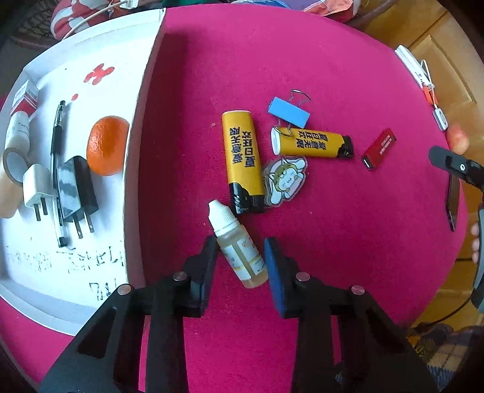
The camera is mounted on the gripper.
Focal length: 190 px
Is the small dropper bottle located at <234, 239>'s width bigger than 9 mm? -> yes
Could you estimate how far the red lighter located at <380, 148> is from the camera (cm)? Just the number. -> 15.1
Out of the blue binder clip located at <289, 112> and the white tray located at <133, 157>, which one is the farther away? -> blue binder clip
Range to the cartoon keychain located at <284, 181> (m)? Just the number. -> 0.124
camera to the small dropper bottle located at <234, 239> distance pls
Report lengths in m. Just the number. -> 0.107
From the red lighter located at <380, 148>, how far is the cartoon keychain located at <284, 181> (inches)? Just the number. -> 5.1
